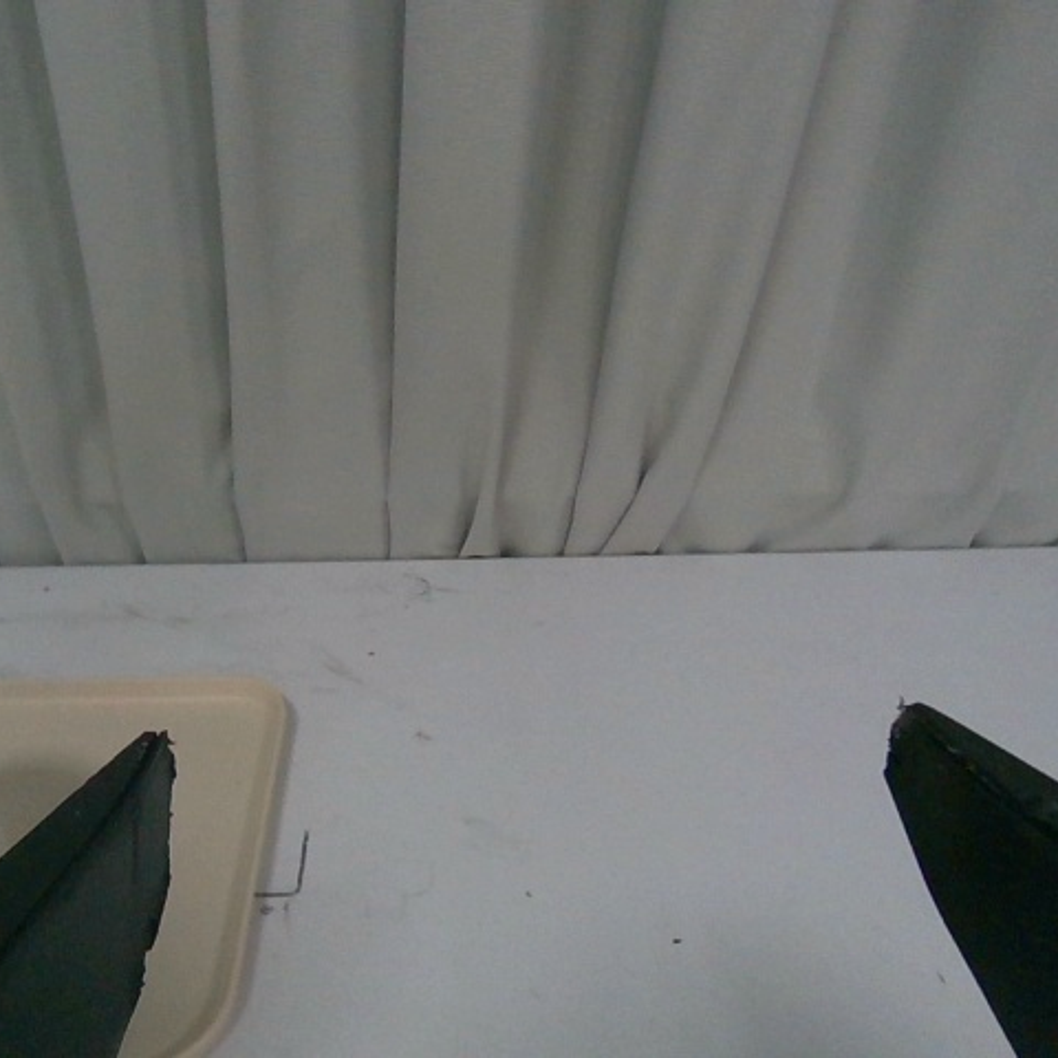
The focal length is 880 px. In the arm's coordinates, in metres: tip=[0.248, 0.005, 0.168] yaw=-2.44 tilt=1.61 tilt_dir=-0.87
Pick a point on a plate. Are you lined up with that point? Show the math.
Plate: pixel (214, 862)
Spot straight below the gripper: below the image
Offset right in the image ≈ -0.109 m
Offset up in the image ≈ 0.206 m
Image right, in the arm's axes = (cos(yaw), sin(yaw)) = (cos(-2.44), sin(-2.44)) = (-0.764, -0.645)
Image up, in the arm's axes = (-sin(yaw), cos(yaw)) = (0.645, -0.764)
Move = offset right × image right + offset up × image up = -0.109 × (-0.764, -0.645) + 0.206 × (0.645, -0.764) = (0.216, -0.087) m
Target = tip + move = (0.248, 0.005) + (0.216, -0.087) = (0.464, -0.082) m
Length of the move = √(0.216² + (-0.087)²) = 0.233 m
Lined up (within 0.02 m)? 0.233 ≥ 0.02, so no
